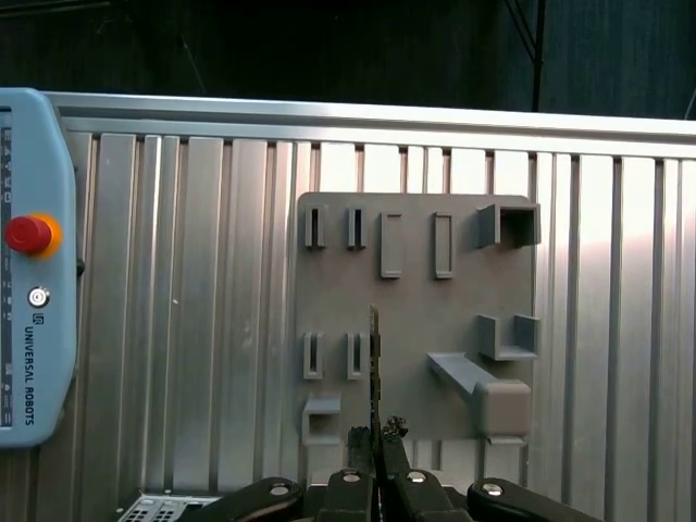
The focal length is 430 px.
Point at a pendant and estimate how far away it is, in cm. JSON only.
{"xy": [38, 271], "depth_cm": 34.3}
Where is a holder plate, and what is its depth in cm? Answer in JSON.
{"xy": [435, 315], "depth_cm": 37.8}
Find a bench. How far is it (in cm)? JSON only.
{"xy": [195, 271], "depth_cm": 38.2}
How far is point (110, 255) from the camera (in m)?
0.38
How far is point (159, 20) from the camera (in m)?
1.21
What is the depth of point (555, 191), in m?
0.39
